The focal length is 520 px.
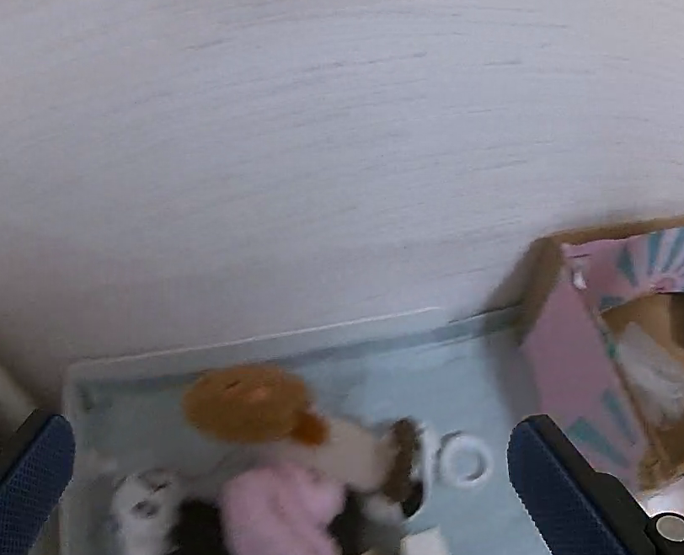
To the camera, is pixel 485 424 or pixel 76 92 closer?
pixel 76 92

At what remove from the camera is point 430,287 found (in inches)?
13.88

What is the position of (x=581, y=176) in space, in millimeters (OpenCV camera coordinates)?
(158, -67, 313)

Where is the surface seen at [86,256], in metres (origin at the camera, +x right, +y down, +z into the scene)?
(-0.131, -0.012, 0.245)

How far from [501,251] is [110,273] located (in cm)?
24.8

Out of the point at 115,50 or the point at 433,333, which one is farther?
the point at 433,333

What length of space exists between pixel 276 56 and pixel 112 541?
0.291 meters

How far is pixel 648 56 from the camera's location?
0.251 metres

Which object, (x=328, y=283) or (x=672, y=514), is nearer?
(x=672, y=514)

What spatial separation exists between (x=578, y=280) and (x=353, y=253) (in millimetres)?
143

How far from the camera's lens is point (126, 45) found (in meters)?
0.175

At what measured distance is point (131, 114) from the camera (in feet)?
0.649

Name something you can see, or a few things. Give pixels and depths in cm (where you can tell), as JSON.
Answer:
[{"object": "white-grey plush", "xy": [141, 511], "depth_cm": 27.7}, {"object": "pink plush", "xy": [283, 520], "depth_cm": 26.1}, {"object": "white ring", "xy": [462, 461]}, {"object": "brown plush", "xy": [245, 402], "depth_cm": 28.5}]

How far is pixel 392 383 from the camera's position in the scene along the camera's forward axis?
1.192 feet

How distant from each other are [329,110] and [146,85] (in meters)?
0.082

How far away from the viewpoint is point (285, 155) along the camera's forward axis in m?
0.240

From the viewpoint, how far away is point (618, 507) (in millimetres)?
75

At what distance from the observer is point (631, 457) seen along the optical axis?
0.241 m
